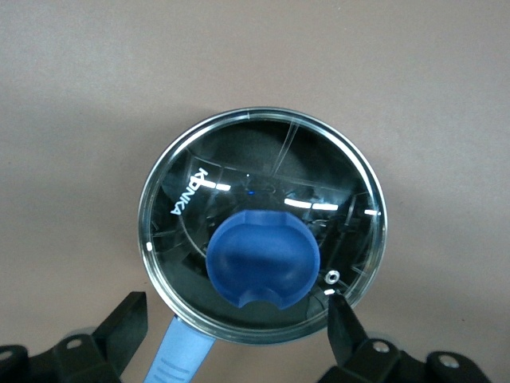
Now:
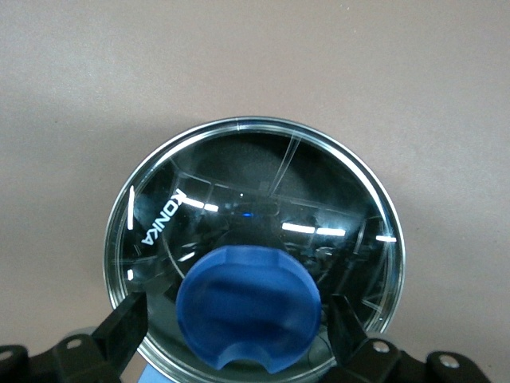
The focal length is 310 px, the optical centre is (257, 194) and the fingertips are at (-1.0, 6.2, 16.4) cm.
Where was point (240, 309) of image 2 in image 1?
[257, 260]
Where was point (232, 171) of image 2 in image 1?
[239, 154]
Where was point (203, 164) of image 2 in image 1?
[214, 149]
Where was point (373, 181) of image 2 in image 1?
[362, 161]
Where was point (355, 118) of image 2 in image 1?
[346, 106]
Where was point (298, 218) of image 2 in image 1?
[297, 195]
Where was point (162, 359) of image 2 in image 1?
[187, 311]
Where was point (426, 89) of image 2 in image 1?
[408, 79]
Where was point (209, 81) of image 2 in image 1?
[217, 75]
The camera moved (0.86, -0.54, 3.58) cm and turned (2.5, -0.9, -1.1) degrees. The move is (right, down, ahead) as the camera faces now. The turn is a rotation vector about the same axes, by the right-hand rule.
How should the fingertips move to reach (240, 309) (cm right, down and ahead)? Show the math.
In image 1: (257, 260)
Lens distortion: small
Corrected for the turn = (257, 260) rotated by (-2.5, 0.9, 1.1) degrees = (260, 274)
Disparity in y = 274 - 309 = -35 px
Pixels from centre = 274 - 194 = 80 px
Depth = (focal length * move down - pixels from centre * move ahead) / disparity = (310 * (-0.54) - 80 * 3.58) / (-35) = (-167.4 - 286.4) / (-35) = -453.8 / (-35) = 13.0 cm
Right of the camera = (x - centre x) * depth / focal length = (240 - 257) * 13.0 / 310 = -0.7 cm
Down from the camera = (y - centre y) * depth / focal length = (309 - 194) * 13.0 / 310 = 4.8 cm
From the fingertips = (right, down, depth) - fingertips = (-0.7, 4.8, 13.0) - (-1.0, 6.2, 16.4) = (0.3, -1.4, -3.4) cm
Would closing now pinch that exact spot? maybe
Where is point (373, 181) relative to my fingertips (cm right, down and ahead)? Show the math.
In image 1: (362, 161)
Lens distortion: small
Corrected for the turn = (362, 161) rotated by (-2.5, 0.9, 1.1) degrees = (368, 177)
Disparity in x = 368 - 373 = -5 px, too small to triangulate
Estimated depth: about 17.3 cm
Right of the camera = (x - centre x) * depth / focal length = (373 - 257) * 17.3 / 310 = 6.5 cm
Down from the camera = (y - centre y) * depth / focal length = (181 - 194) * 17.3 / 310 = -0.7 cm
From the fingertips = (right, down, depth) - fingertips = (6.5, -0.7, 17.3) - (-1.0, 6.2, 16.4) = (7.5, -6.9, 0.9) cm
Would closing now pinch that exact spot? no
